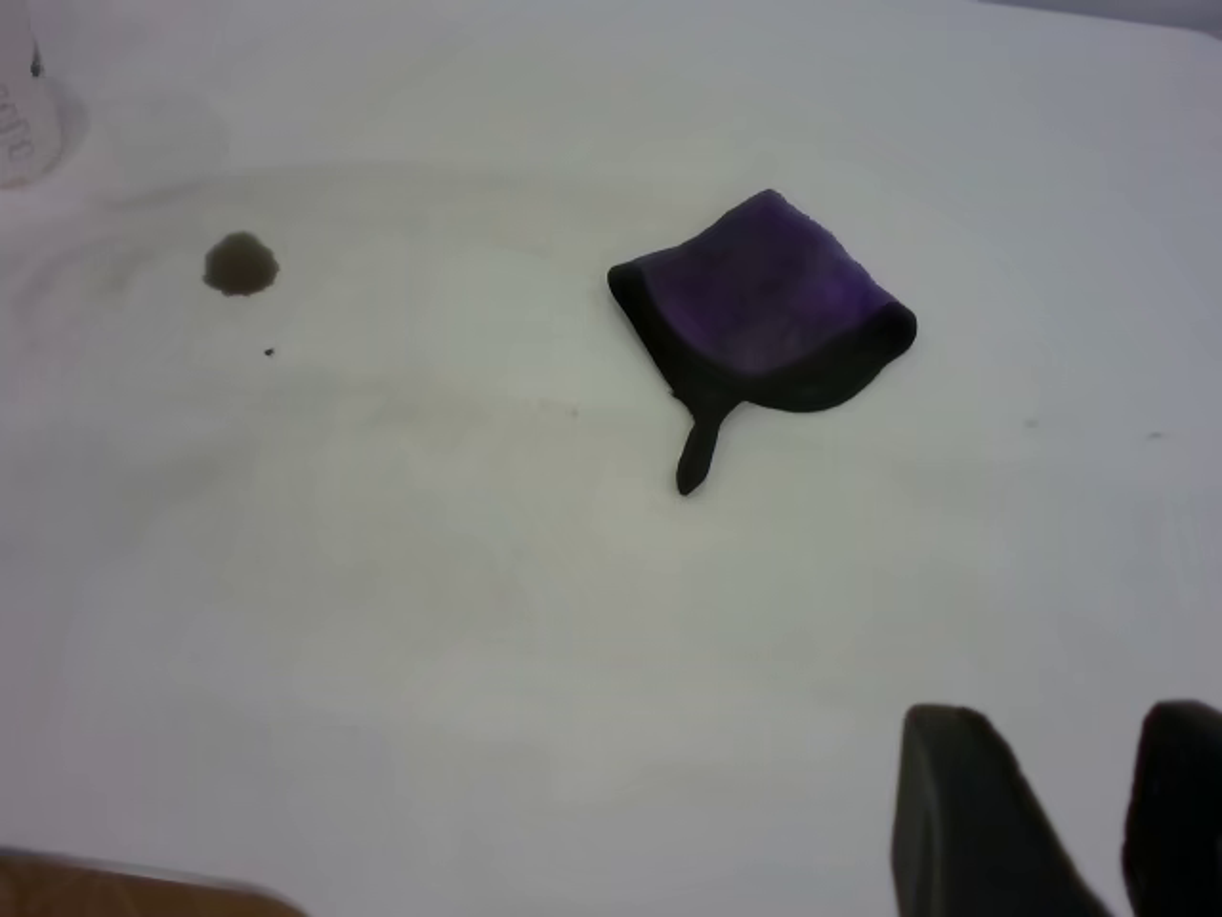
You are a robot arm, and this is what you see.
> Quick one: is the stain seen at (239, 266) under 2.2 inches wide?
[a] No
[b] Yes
[b] Yes
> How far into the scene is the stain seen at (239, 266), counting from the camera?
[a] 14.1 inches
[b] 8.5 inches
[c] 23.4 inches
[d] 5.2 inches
[c] 23.4 inches
